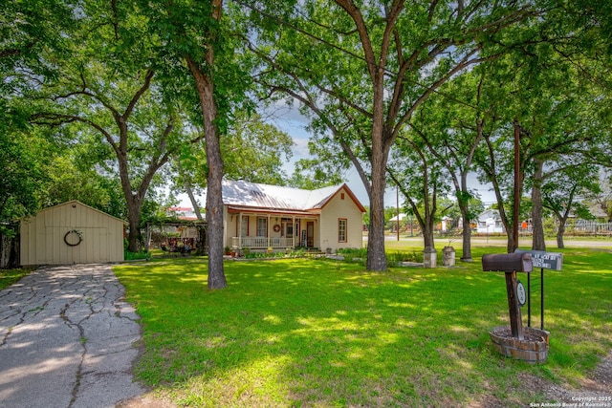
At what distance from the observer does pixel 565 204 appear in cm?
2355

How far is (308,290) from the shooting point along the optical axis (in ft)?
24.0

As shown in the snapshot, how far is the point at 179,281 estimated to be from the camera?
872 cm

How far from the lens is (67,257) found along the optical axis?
13.1m

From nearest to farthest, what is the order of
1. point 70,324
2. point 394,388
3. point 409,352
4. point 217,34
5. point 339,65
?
point 394,388 < point 409,352 < point 70,324 < point 217,34 < point 339,65

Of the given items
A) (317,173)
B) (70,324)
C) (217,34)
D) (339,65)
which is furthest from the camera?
(317,173)

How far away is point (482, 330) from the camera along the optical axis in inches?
170

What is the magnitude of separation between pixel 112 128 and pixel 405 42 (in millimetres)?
17207

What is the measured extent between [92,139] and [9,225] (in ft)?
23.5

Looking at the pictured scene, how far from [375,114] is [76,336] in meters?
10.3

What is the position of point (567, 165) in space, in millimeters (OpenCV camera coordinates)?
(14659, -2144, 15773)

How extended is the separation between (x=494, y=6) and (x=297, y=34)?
644 cm

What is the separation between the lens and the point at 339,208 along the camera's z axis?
21203 mm

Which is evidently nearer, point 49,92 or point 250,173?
point 49,92

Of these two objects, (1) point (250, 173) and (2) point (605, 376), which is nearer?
(2) point (605, 376)

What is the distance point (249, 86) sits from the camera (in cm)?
977

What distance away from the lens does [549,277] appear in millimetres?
9344

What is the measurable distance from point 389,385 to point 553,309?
5005 millimetres

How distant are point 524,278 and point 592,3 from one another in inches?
294

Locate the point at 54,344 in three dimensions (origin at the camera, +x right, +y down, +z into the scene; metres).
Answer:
(-3.42, 1.91, 3.82)

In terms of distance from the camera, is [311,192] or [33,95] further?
[311,192]

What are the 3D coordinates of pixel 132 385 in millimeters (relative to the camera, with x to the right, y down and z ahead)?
(-1714, 1794, 2779)

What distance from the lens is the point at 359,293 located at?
6.95 meters
